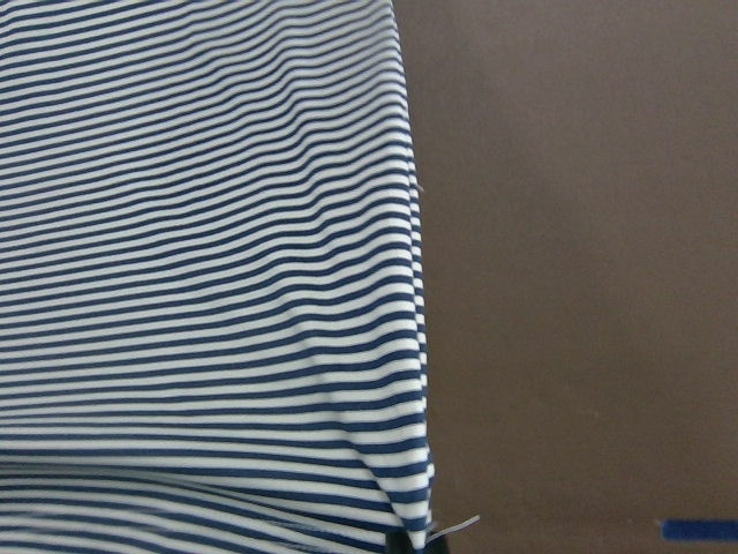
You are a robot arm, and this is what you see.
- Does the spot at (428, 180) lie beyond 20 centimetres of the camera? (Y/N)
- Y
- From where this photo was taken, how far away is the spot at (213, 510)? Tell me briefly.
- I'd estimate 19.5 centimetres.
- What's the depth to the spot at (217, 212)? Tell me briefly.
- Approximately 26.5 centimetres.
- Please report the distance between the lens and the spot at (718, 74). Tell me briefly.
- 24.3 centimetres, roughly.
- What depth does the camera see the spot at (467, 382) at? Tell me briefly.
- It's about 26.2 centimetres away.
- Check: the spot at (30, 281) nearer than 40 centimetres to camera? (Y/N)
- Y
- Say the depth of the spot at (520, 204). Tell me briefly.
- Looks like 25.7 centimetres.
